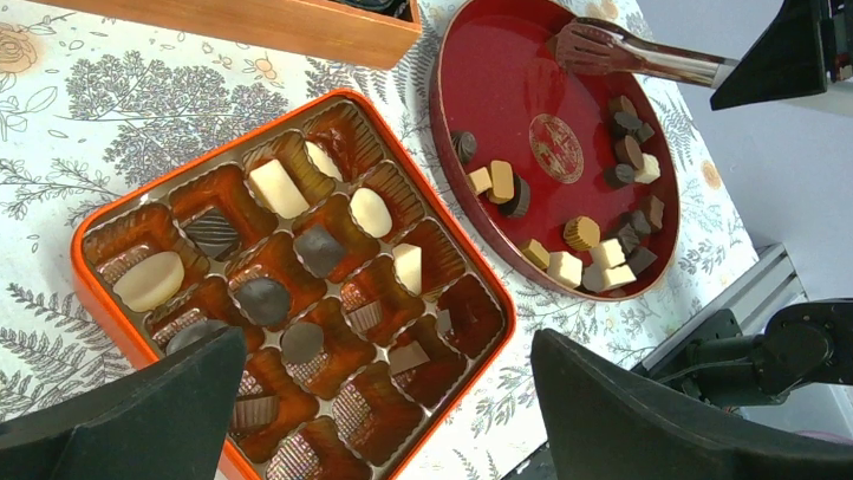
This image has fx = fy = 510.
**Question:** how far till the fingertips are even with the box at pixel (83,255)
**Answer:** Roughly 0.057 m.

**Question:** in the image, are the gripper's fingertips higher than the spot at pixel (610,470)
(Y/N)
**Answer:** Y.

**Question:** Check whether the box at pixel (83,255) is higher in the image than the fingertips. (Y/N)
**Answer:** Y.

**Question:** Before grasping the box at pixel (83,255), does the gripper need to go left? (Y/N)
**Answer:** Y.

